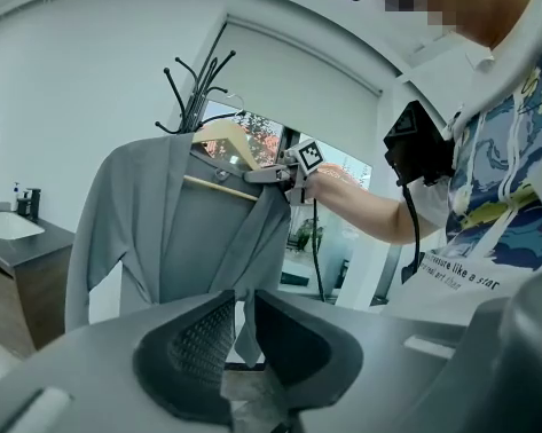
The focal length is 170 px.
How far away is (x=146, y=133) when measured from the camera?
0.697 meters

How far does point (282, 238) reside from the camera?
444 mm

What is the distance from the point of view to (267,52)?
3.235ft

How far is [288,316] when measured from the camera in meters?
0.077

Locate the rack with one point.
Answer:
(199, 89)

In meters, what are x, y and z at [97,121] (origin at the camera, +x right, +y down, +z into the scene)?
(-0.935, -0.525, 0.591)

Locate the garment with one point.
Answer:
[177,227]

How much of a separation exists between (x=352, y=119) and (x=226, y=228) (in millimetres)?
1448

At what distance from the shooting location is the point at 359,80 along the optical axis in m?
1.266

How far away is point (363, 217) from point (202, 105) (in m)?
0.703

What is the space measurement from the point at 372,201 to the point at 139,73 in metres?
1.283

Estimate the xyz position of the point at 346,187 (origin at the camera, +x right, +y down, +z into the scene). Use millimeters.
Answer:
(186, -70, 413)

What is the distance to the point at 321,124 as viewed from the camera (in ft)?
3.880

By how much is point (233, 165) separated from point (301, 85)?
1166 mm

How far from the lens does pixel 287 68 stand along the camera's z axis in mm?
1047

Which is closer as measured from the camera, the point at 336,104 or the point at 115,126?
the point at 115,126

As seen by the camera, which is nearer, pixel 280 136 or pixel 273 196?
pixel 273 196

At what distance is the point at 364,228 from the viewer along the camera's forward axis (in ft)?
1.363

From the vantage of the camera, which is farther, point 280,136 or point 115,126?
point 280,136
